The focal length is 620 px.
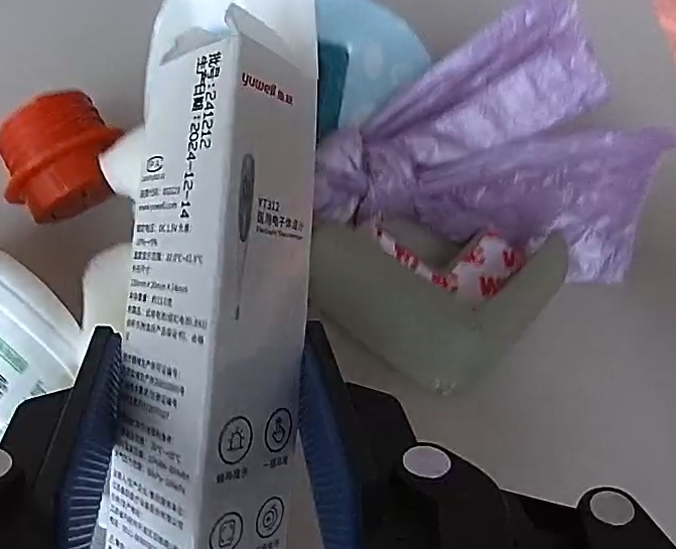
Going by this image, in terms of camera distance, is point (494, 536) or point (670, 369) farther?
point (670, 369)

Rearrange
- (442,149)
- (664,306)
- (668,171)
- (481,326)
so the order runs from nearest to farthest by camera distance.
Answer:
(481,326), (442,149), (664,306), (668,171)

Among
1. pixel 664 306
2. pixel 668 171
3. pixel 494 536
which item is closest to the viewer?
pixel 494 536

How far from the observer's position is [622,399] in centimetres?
19.3

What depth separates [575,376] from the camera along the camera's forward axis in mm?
196

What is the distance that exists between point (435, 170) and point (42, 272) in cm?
13.1

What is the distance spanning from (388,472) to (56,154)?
0.453ft

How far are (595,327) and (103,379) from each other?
0.17 m

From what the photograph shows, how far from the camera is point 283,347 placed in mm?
104

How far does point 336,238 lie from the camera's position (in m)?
0.17

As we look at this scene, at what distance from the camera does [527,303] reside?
0.571ft

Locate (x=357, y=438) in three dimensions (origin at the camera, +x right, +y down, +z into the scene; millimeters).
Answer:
(3, 23, 87)

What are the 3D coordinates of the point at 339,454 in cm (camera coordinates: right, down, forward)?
(0.1, 2.5, 8.4)

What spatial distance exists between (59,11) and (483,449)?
0.896 feet

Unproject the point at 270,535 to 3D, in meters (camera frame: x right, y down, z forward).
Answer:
(-0.011, 0.048, 0.108)

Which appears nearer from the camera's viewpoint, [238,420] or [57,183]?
[238,420]

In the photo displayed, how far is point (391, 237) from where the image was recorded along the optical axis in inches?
8.33

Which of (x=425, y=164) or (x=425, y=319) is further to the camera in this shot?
(x=425, y=164)

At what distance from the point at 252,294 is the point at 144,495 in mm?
41

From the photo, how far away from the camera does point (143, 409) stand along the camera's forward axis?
99 millimetres

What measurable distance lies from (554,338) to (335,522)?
14.4cm

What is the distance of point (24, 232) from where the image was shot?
19.2 cm

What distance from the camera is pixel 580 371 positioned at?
197 millimetres
